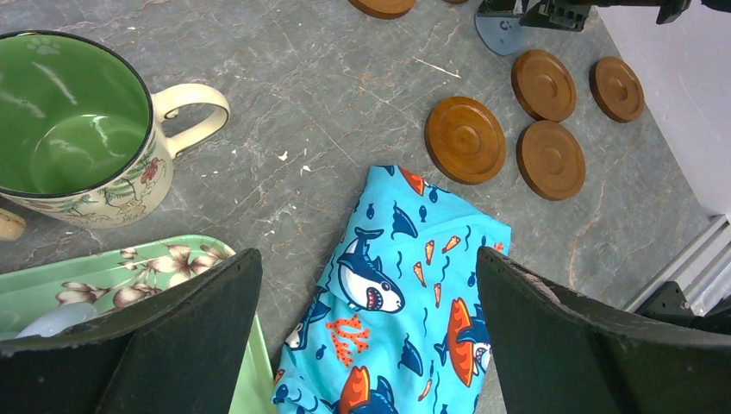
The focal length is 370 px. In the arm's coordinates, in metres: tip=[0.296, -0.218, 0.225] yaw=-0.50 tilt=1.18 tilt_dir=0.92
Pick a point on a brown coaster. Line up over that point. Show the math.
Brown coaster: pixel (463, 131)
Going straight down, the gripper lands at: (287, 286)
Error right in the image: about 0.196 m
Error up in the image: about 0.185 m
Image right, in the arm's axes = (cos(yaw), sin(yaw)) = (cos(-0.50), sin(-0.50)) = (0.878, -0.479)
Image up, in the arm's axes = (-sin(yaw), cos(yaw)) = (0.479, 0.878)
Move = error right * image right + error up * image up = 0.196 * (0.878, -0.479) + 0.185 * (0.479, 0.878) = (0.261, 0.069) m
Goal = tip + move = (0.296, -0.218) + (0.261, 0.069) = (0.557, -0.149) m
Distance to move = sqrt(0.261^2 + 0.069^2) = 0.270 m
Lined up before the move (within 0.02 m)? 0.270 >= 0.02, so no
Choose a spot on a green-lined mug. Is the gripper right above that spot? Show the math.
Green-lined mug: pixel (87, 150)
Going straight down, the gripper lands at: (287, 286)
Error right in the image: about -0.169 m
Error up in the image: about 0.103 m
Image right, in the arm's axes = (cos(yaw), sin(yaw)) = (cos(-0.50), sin(-0.50)) = (0.878, -0.479)
Image up, in the arm's axes = (-sin(yaw), cos(yaw)) = (0.479, 0.878)
Move = error right * image right + error up * image up = -0.169 * (0.878, -0.479) + 0.103 * (0.479, 0.878) = (-0.099, 0.171) m
Goal = tip + move = (0.296, -0.218) + (-0.099, 0.171) = (0.197, -0.047) m
Distance to move = sqrt((-0.099)^2 + 0.171^2) = 0.198 m
Lined up (within 0.02 m)? 0.198 >= 0.02, so no
